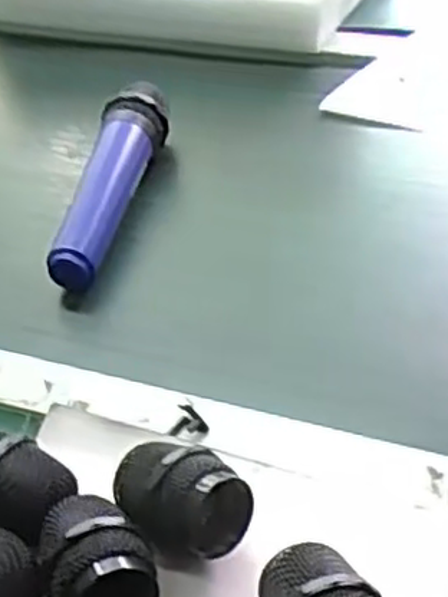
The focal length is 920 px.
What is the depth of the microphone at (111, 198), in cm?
63.9
